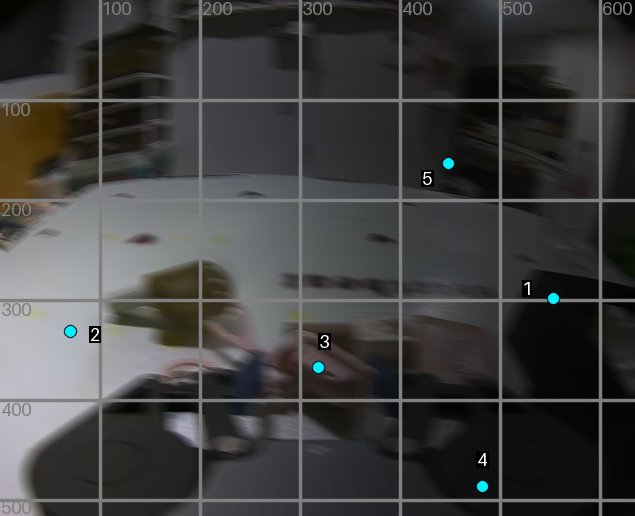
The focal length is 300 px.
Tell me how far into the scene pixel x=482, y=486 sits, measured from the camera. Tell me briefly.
The camera is separated from pixel x=482, y=486 by 4.3 cm.
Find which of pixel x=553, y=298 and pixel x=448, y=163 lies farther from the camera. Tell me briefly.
Ranking pixel x=553, y=298 and pixel x=448, y=163 by depth, the farther comes out as pixel x=448, y=163.
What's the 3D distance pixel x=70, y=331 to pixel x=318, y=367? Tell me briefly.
Pixel x=70, y=331 and pixel x=318, y=367 are 20.9 cm apart.
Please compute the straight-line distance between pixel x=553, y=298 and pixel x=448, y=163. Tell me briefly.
The 3D distance between pixel x=553, y=298 and pixel x=448, y=163 comes to 110.9 cm.
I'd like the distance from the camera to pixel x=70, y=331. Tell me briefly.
Pixel x=70, y=331 is at a depth of 18.0 cm.
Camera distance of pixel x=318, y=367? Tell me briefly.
Pixel x=318, y=367 is at a depth of 13.4 cm.
